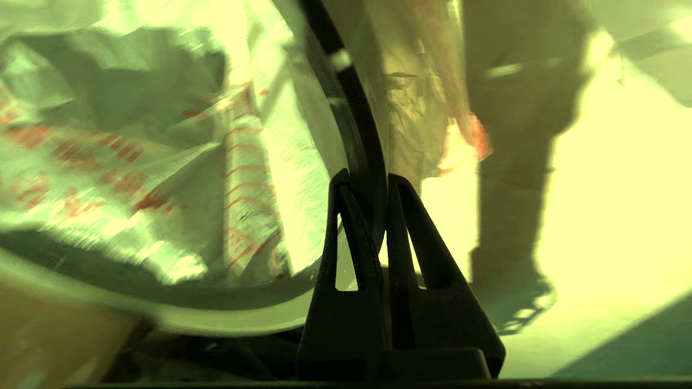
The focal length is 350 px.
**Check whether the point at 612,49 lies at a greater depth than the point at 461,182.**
no

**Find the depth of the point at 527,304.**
Roughly 25.1 inches from the viewpoint.

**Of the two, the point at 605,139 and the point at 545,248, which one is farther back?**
The point at 545,248 is the farther one.

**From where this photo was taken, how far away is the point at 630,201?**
Depth: 17.2 inches.

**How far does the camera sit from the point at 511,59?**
Roughly 13.6 inches.

